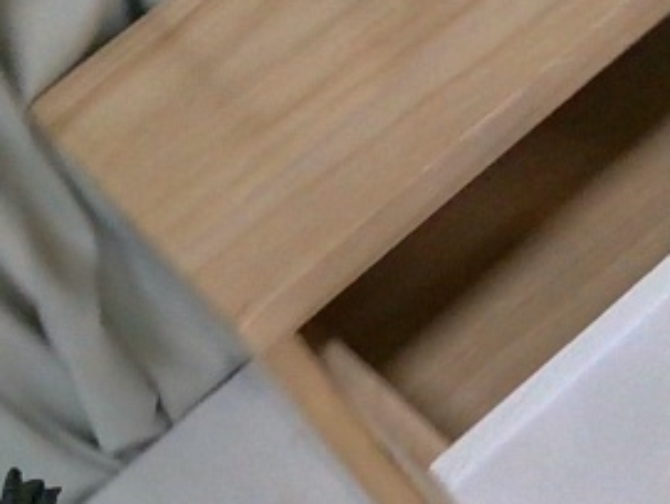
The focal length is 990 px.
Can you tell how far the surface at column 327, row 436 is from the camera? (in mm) About 275 mm.
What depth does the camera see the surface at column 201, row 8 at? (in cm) About 45.9 cm.
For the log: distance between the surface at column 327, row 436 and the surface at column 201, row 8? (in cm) About 25.1 cm.
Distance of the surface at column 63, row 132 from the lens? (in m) About 0.431 m.
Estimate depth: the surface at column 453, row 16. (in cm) About 31.9 cm.
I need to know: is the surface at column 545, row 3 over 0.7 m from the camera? No.
